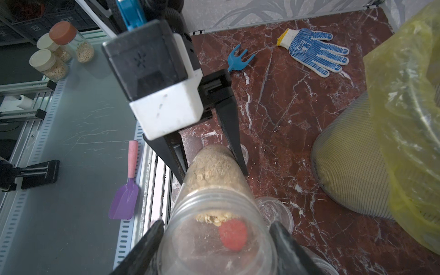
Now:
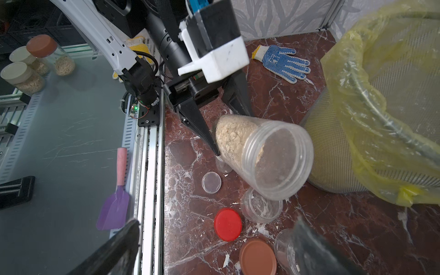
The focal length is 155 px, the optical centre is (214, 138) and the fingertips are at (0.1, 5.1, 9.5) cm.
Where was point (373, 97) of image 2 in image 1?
[438, 126]
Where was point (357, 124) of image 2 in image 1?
[405, 156]
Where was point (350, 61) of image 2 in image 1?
[409, 68]
